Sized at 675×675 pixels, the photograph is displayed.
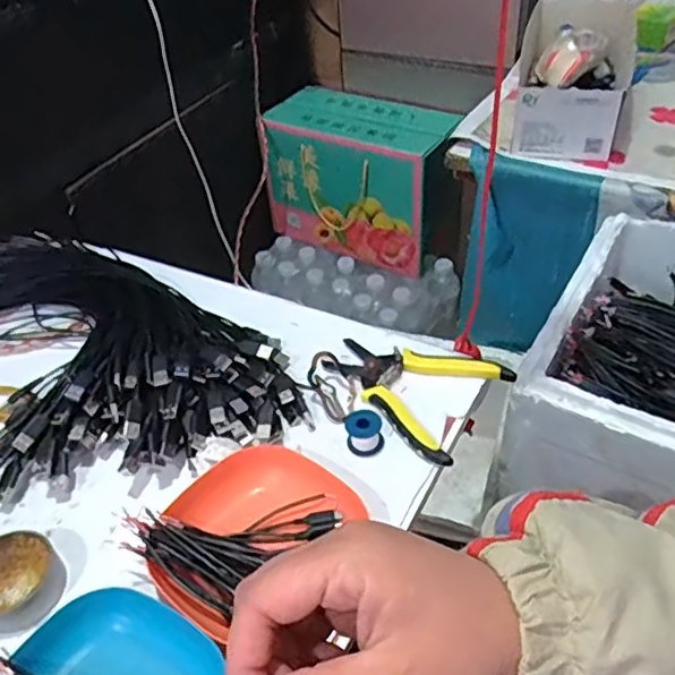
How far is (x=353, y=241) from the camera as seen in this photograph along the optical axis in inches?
46.42

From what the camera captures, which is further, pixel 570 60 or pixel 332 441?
pixel 570 60

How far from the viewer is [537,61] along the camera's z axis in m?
0.940

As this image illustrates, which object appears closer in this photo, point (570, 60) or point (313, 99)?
point (570, 60)

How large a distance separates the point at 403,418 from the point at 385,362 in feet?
0.238

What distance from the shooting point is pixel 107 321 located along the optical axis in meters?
0.630

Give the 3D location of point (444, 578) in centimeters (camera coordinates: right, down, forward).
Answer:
(4.1, 9.2, 25.1)

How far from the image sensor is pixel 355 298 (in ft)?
3.732

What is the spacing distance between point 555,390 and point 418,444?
0.490 ft

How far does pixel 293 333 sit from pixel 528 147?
40.6 centimetres

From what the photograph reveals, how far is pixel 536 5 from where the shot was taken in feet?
3.042

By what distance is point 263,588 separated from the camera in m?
0.243

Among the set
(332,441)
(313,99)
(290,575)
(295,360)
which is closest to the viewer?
(290,575)

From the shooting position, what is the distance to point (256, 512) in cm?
49.5

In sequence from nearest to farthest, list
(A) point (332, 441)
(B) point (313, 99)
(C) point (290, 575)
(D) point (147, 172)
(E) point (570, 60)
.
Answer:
1. (C) point (290, 575)
2. (A) point (332, 441)
3. (E) point (570, 60)
4. (D) point (147, 172)
5. (B) point (313, 99)

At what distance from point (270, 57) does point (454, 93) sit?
31.5cm

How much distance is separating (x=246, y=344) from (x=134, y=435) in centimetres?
12.5

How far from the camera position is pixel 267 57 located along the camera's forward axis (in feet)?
3.614

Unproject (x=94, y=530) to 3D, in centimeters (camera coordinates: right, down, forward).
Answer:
(-18.8, 14.9, 50.9)

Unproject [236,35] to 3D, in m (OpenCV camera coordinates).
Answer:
(-0.156, -0.466, 1.016)

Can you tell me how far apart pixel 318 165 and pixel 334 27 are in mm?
237

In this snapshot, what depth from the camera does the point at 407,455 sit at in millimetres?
533

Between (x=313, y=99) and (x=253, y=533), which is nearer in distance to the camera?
(x=253, y=533)
